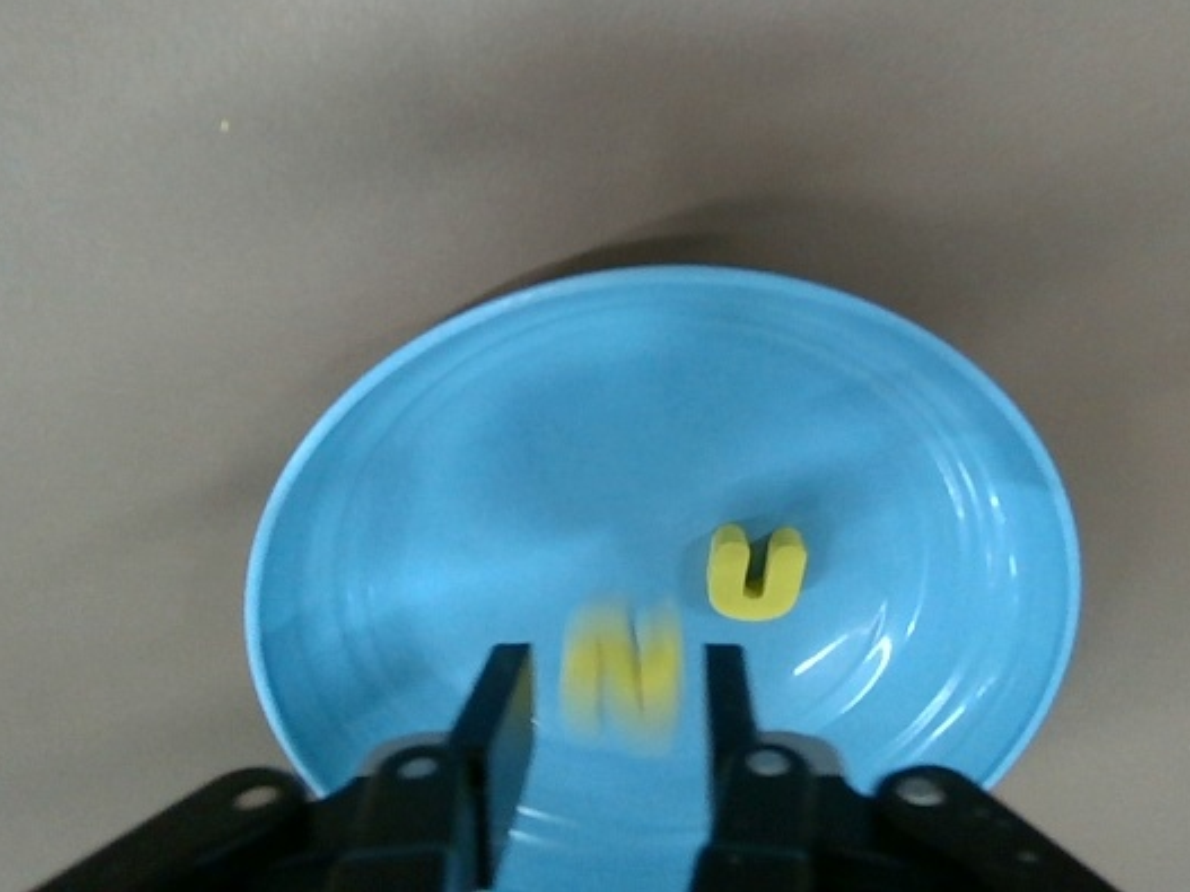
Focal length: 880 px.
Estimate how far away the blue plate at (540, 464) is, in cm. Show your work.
Actual span ≈ 18.7 cm
Edge pixels: (266, 706), (1038, 439)
Span in the image = sqrt((1038 - 266)^2 + (706 - 439)^2) = 817 px
Distance = focal length * actual span / span in the image = 880 * 18.7 / 817 = 20.1 cm
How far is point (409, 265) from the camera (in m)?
0.190
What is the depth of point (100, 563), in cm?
21.6
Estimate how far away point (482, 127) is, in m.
0.180
